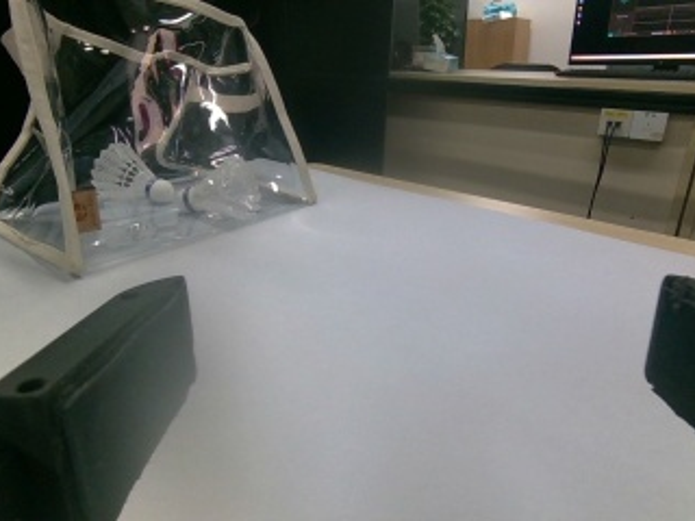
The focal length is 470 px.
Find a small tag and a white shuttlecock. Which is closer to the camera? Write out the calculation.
Small tag: pixel (85, 196), depth ~ 34.3 cm
White shuttlecock: pixel (127, 179), depth ~ 37.8 cm
Compare the depths: 34.3 < 37.8
Answer: small tag
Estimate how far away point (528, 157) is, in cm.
127.4
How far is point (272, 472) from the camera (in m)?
0.191
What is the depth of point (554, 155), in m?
1.224
